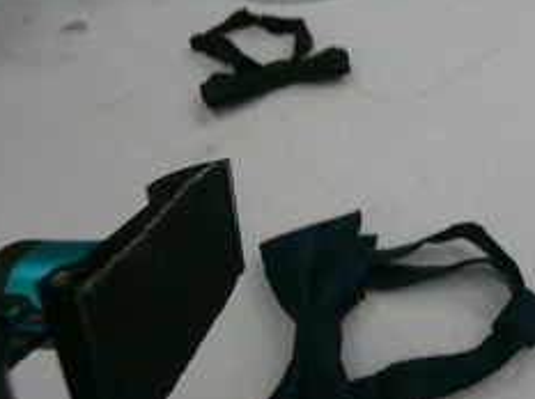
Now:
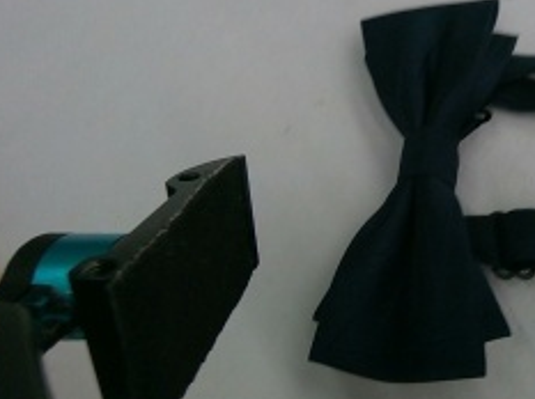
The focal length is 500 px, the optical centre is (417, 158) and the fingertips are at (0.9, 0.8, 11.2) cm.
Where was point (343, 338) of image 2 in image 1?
out of view
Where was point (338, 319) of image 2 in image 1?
out of view
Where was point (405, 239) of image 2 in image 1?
[300, 398]
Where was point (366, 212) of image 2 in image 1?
[270, 388]
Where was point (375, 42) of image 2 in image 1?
[271, 257]
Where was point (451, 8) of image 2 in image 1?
[326, 224]
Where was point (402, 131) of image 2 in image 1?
[295, 318]
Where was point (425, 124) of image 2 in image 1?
[312, 308]
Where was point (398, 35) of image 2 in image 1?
[288, 249]
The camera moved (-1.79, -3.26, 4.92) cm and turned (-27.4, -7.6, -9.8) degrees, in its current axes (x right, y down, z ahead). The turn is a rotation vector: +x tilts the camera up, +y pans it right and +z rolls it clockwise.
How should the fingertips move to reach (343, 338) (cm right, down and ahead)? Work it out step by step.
In image 1: out of view, so can't triangulate
Estimated depth ≈ 13.0 cm
Right of the camera = (x - centre x) · depth / focal length = (343 - 417) · 13.0 / 500 = -1.9 cm
Down from the camera = (y - centre y) · depth / focal length = (338 - 158) · 13.0 / 500 = 4.7 cm
From the fingertips = (right, down, depth) - fingertips = (-1.9, 4.7, 13.0) - (0.9, 0.8, 11.2) = (-2.8, 3.9, 1.8) cm
Is that point where the fingertips would close? no
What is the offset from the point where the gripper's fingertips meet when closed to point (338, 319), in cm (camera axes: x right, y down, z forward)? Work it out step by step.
In image 1: out of view, so can't triangulate
Estimated depth ≈ 13.1 cm
Right of the camera = (x - centre x) · depth / focal length = (338 - 417) · 13.1 / 500 = -2.1 cm
Down from the camera = (y - centre y) · depth / focal length = (319 - 158) · 13.1 / 500 = 4.2 cm
From the fingertips = (right, down, depth) - fingertips = (-2.1, 4.2, 13.1) - (0.9, 0.8, 11.2) = (-3.0, 3.4, 1.9) cm
Is that point where the fingertips would close? no
